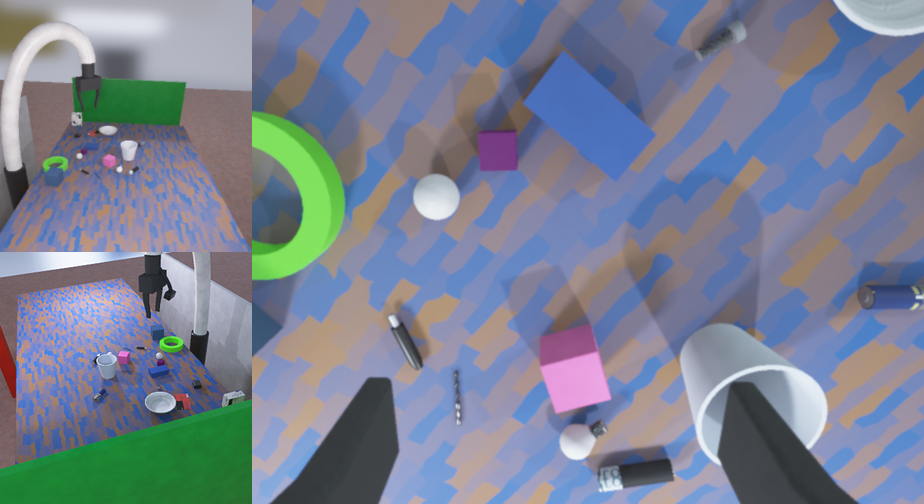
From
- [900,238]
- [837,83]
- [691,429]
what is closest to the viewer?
[837,83]

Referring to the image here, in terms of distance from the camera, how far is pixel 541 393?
387mm

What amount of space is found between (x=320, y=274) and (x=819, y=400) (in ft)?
1.18

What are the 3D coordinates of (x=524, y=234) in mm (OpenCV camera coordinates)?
(-48, -13, 340)

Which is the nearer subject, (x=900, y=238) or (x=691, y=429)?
(x=900, y=238)

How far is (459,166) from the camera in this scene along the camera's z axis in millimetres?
319

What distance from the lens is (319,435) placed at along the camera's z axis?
37.8 centimetres

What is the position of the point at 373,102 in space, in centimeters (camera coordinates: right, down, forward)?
(-14.4, -10.0, 29.9)

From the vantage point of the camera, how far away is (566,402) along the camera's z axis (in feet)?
1.12

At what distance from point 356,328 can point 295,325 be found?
0.157ft

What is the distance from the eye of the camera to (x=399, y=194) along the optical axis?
0.32m

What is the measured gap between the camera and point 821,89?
33.1 cm

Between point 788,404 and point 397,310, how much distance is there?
0.30 meters

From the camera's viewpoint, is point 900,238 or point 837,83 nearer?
point 837,83

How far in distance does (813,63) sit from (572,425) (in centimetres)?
32.1

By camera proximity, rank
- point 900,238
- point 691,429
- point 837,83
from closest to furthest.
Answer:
1. point 837,83
2. point 900,238
3. point 691,429

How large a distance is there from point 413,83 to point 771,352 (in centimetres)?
30.0

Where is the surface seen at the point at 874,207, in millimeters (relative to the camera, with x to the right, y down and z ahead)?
(207, -33, 364)

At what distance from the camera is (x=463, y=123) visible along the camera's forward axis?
0.31m

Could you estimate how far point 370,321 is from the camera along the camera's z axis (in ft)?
1.15

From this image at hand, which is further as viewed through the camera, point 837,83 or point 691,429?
point 691,429

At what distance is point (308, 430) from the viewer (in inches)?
14.78

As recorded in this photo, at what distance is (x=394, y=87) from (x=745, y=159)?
0.806 feet
